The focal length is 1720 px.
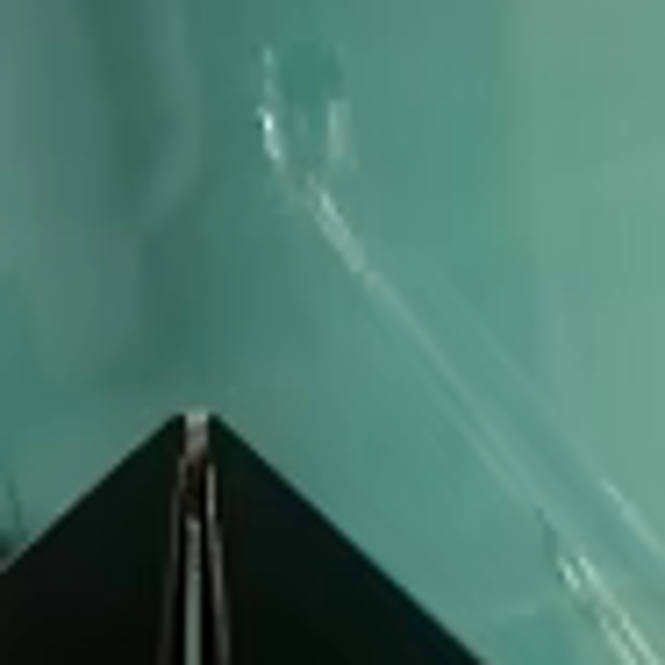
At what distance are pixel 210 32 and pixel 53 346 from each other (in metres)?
0.078

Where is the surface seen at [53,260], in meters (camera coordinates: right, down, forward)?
(-0.058, -0.015, 0.358)

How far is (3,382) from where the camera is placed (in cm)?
37.0

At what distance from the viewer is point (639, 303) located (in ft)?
1.322

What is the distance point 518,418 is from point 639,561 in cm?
5.9

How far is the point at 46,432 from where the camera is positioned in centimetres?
37.9

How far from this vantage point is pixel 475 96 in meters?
0.364

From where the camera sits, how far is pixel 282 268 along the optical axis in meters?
0.373

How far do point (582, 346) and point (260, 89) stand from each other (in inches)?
4.14

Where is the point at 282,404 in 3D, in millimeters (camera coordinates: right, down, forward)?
(-11, 16, 391)

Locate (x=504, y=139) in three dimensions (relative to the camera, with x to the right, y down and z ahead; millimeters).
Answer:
(37, -42, 371)

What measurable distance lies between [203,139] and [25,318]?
2.16 inches

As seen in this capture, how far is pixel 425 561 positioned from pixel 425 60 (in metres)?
0.131

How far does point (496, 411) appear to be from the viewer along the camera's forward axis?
40.8cm

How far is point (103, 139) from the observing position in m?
0.346

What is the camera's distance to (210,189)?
0.359 meters

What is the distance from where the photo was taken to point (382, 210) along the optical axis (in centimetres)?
37.2

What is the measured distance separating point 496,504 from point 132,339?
10.4 centimetres
